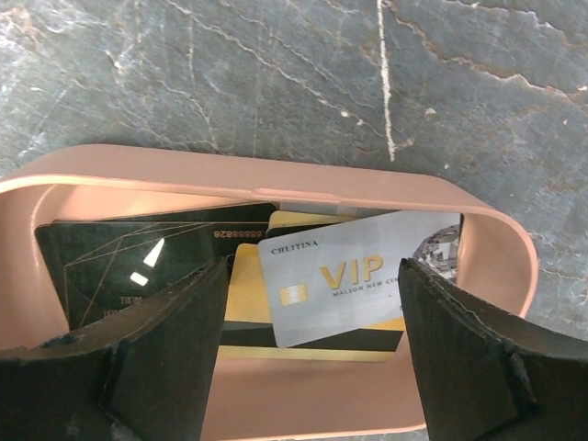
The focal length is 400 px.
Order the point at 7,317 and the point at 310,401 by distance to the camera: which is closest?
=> the point at 7,317
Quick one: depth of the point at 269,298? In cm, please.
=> 16 cm
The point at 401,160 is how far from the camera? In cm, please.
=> 16 cm
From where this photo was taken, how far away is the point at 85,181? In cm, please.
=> 10 cm
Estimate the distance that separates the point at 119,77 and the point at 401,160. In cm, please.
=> 11 cm
